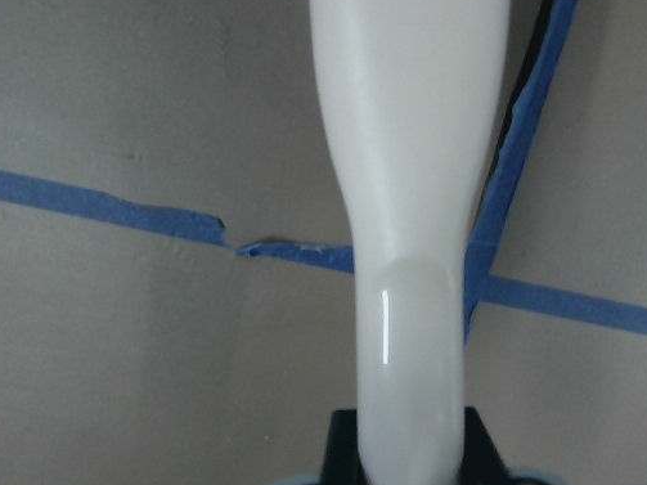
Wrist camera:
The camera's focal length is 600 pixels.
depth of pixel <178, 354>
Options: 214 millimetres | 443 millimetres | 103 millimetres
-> 214 millimetres
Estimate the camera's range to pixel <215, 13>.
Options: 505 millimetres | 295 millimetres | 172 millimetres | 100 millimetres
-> 172 millimetres
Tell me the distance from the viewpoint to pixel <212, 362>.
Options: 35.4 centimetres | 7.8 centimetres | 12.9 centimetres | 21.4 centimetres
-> 21.4 centimetres
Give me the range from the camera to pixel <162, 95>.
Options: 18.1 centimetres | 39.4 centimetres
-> 18.1 centimetres
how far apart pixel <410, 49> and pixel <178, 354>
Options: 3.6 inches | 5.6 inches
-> 5.6 inches
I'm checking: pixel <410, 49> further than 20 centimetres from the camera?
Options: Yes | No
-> No
